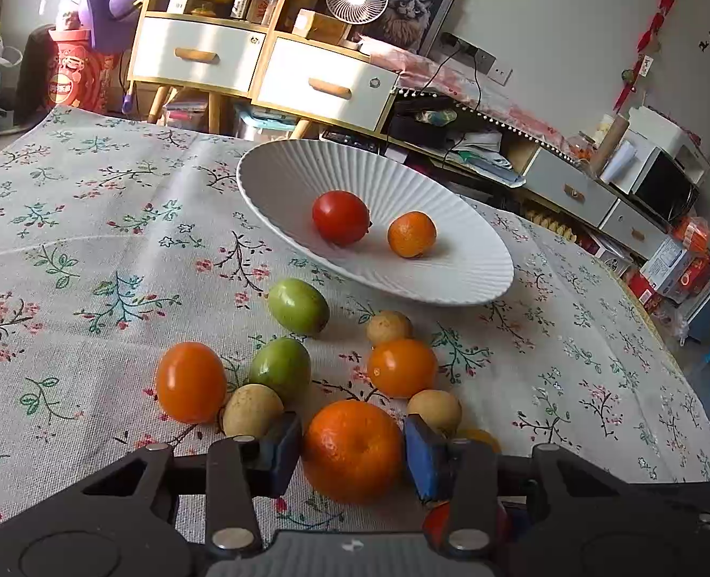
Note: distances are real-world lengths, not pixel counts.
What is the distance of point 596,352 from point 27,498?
16.08 inches

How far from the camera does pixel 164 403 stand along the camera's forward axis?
13.8 cm

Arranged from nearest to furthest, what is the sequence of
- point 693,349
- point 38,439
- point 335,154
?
point 38,439 < point 335,154 < point 693,349

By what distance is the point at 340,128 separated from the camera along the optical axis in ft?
3.799

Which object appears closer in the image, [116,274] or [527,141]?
[116,274]

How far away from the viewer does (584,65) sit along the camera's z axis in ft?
4.084

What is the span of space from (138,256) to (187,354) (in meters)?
0.100

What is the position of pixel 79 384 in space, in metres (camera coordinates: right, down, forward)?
(-0.120, 0.038, 0.140)

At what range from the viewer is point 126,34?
2.849ft

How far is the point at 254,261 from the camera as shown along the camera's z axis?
0.240 m

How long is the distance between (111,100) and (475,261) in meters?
1.327

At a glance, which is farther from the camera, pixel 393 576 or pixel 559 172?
pixel 559 172

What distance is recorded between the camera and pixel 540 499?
7.1 centimetres

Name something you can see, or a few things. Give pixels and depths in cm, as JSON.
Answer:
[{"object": "bumpy mandarin", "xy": [353, 450], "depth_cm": 12.2}, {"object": "desk", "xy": [68, 263], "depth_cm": 18.5}]

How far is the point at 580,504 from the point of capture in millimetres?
60

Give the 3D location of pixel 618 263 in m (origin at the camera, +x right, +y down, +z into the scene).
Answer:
(1.185, -0.143, 1.524)

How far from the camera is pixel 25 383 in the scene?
12.7 cm

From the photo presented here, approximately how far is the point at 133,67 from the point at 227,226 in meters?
1.026
